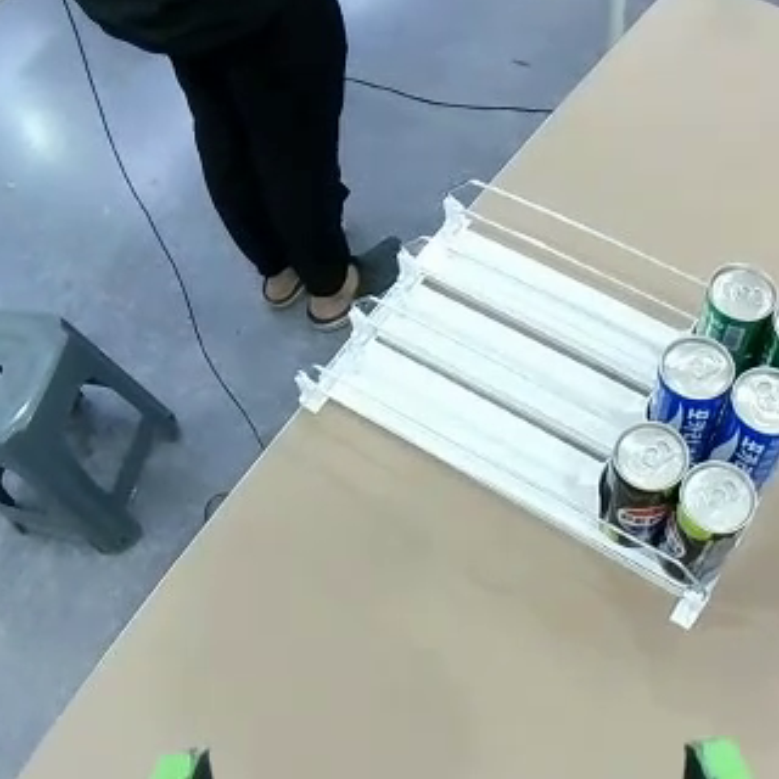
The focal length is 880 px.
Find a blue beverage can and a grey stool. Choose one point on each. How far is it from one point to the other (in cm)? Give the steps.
Blue beverage can: pixel (687, 398), depth: about 57.0 cm
Grey stool: pixel (6, 395), depth: about 136.0 cm
Difference in the image plane: about 92.5 cm
Depth difference = 136.0 - 57.0 = 79.0 cm
Distance = sqrt(difference in the image plane^2 + depth difference^2) = sqrt(92.5^2 + 79.0^2) = 121.6 cm
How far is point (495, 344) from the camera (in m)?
0.756
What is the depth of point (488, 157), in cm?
206.0
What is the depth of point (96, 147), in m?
2.200
